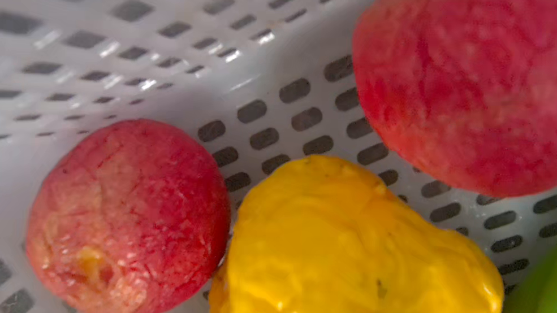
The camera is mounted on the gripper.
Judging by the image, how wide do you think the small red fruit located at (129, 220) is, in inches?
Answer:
2.0
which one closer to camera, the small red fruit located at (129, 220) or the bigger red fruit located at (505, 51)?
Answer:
bigger red fruit
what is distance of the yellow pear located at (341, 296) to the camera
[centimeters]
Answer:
8.2
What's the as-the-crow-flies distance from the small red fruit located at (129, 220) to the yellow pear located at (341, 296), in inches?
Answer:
2.1
